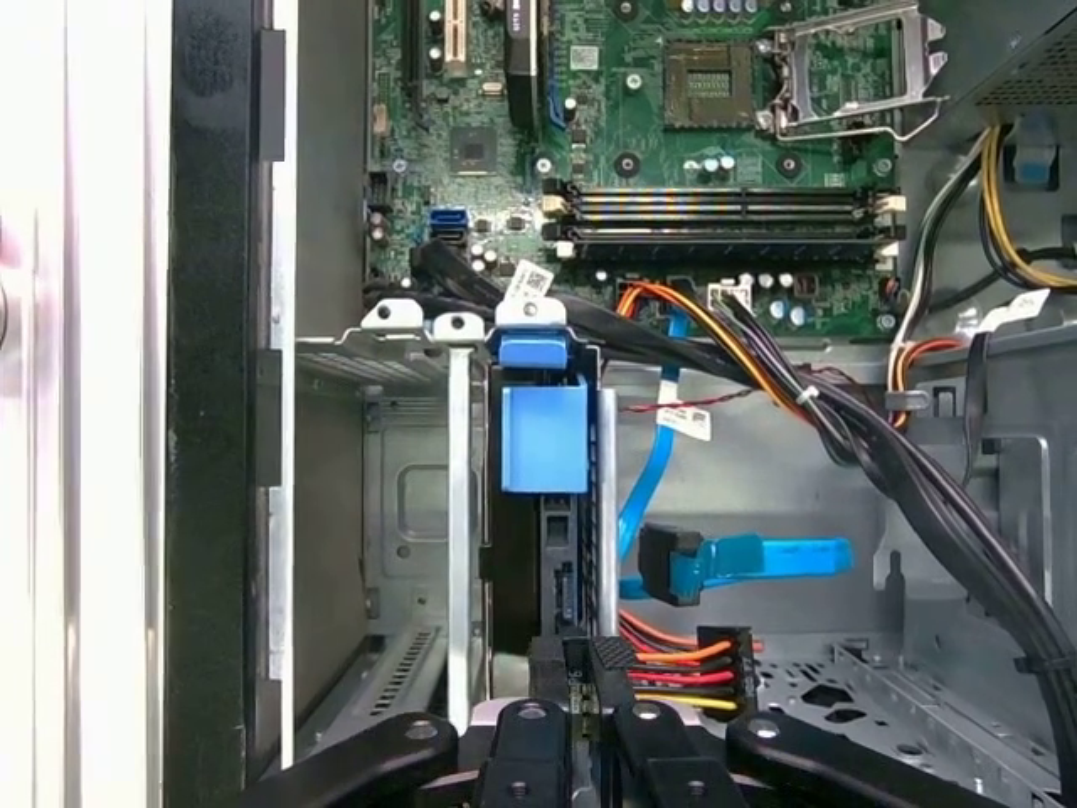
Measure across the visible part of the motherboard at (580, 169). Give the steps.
Physical span ≈ 24.1 cm
Edge pixels: (371, 169), (896, 169)
Span in pixels = 896 − 371 = 525 px
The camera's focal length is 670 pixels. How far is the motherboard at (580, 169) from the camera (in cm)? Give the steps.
Distance = focal length × physical span / span in pixels = 670 × 24.1 / 525 = 30.8 cm
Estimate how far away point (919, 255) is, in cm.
30.1
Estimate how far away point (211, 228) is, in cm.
14.8
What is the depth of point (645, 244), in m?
0.280
